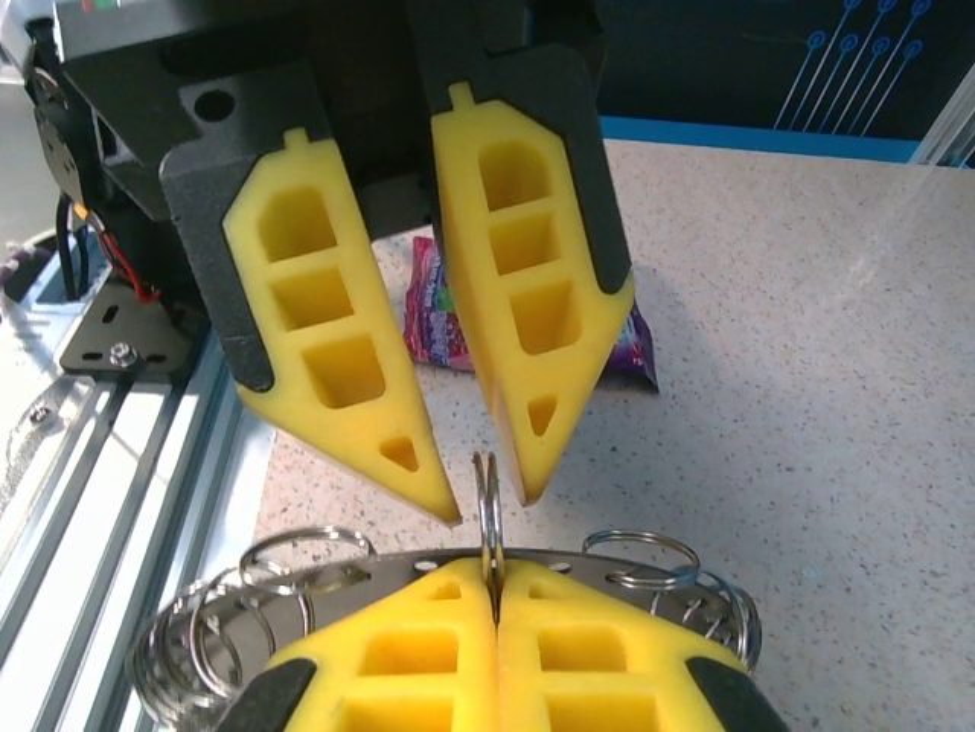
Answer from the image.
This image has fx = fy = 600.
Can you confirm the jaws are lined up with the purple snack pouch to within 4.2cm? Format: JSON
Answer:
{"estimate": false}
The purple snack pouch: how far in front of the fingers, along the direction the hand points? (Unit: centimetres) Format: JSON
Answer:
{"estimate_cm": 27.6}
